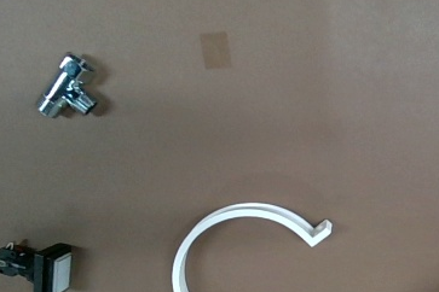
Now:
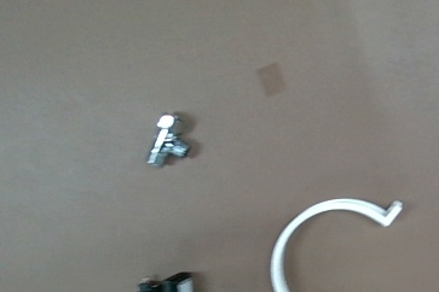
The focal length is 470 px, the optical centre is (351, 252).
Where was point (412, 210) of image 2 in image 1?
[343, 234]
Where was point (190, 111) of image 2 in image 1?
[104, 60]
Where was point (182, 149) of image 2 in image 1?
[85, 104]
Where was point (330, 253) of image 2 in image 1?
[243, 259]
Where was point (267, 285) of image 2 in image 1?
[164, 279]
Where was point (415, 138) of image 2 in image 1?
[363, 159]
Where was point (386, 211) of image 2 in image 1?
[314, 230]
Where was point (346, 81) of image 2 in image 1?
[302, 77]
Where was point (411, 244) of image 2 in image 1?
[332, 267]
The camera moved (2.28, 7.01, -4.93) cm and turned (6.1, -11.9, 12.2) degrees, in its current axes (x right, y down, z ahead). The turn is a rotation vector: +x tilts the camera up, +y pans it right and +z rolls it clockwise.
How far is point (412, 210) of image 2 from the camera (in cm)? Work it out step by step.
Match in image 1: (343, 234)
Lens distortion: small
Without the rotation = (343, 234) rotated by (-6.1, 11.9, -12.2) degrees = (443, 276)
Shift in y = 276 - 210 = 66 px
Pixels from centre = 276 - 252 = 24 px
Depth = (focal length * move down - pixels from centre * move ahead) / shift = (470 * 7.01 - 24 * (-4.93)) / 66 = (3294.7 - (-118.32)) / 66 = 3413.02 / 66 = 51.7 cm
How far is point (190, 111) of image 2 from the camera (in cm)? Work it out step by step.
Match in image 1: (104, 60)
Lens distortion: small
Without the rotation = (104, 60) rotated by (-6.1, 11.9, -12.2) degrees = (197, 169)
Shift in y = 169 - 111 = 58 px
Pixels from centre = 169 - 252 = -83 px
Depth = (focal length * move down - pixels from centre * move ahead) / shift = (470 * 7.01 - (-83) * (-4.93)) / 58 = (3294.7 - 409.19) / 58 = 2885.51 / 58 = 49.8 cm
